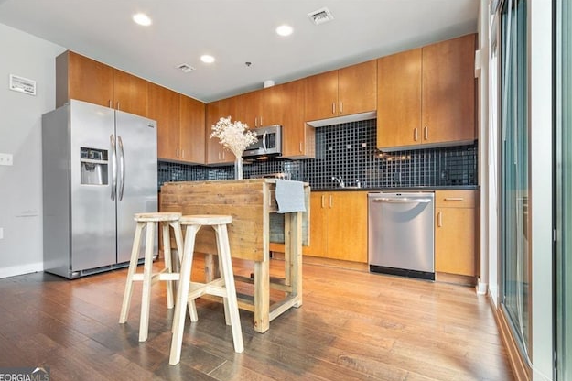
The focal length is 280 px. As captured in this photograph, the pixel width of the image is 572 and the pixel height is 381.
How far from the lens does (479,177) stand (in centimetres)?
250

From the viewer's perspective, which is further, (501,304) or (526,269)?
(501,304)

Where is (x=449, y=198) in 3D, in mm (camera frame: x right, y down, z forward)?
(1502, 71, 2542)

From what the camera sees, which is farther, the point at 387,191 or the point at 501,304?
the point at 387,191

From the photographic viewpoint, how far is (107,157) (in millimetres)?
2986

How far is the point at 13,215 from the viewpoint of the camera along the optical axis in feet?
9.12

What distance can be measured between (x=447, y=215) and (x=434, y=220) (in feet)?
0.37

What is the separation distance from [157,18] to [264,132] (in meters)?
1.73

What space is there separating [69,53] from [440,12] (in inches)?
147

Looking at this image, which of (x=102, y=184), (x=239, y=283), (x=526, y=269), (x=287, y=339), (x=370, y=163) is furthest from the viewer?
(x=370, y=163)

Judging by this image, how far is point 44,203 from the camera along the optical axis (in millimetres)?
2964

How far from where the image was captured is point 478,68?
7.65 ft

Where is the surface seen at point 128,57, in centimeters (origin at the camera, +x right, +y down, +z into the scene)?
(-185, -156, 324)

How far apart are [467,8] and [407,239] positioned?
6.94 ft

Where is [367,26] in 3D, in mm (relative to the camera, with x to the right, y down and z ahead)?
(790, -1592, 2691)

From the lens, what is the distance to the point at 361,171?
3.59m

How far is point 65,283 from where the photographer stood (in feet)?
8.40

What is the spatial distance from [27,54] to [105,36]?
89 cm

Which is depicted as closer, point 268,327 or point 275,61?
point 268,327

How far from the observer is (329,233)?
10.4ft

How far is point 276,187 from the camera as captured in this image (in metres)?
1.71

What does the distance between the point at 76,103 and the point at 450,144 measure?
380 centimetres

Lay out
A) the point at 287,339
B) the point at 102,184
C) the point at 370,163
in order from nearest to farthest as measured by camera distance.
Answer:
the point at 287,339 < the point at 102,184 < the point at 370,163
